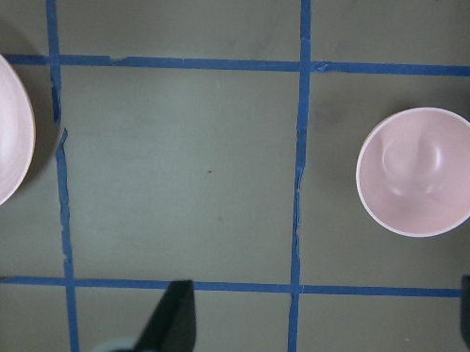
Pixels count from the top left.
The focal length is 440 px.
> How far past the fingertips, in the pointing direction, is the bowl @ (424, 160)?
29.1 centimeters
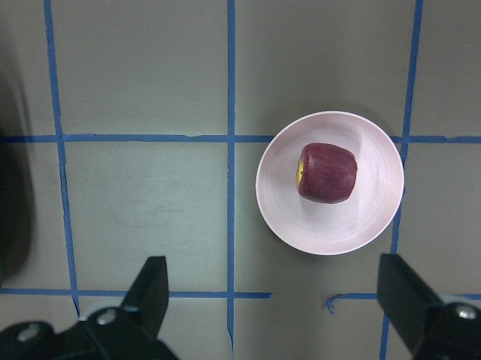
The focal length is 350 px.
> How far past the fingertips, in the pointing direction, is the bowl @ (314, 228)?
33.5 centimeters
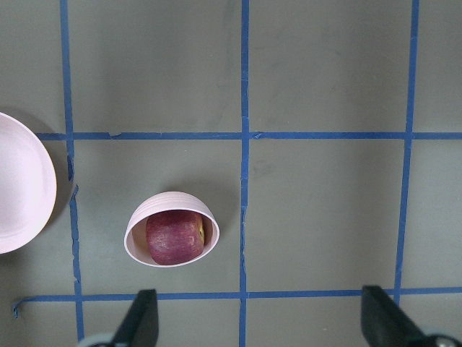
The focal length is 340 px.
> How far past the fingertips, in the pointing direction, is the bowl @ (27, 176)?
30.8 centimeters
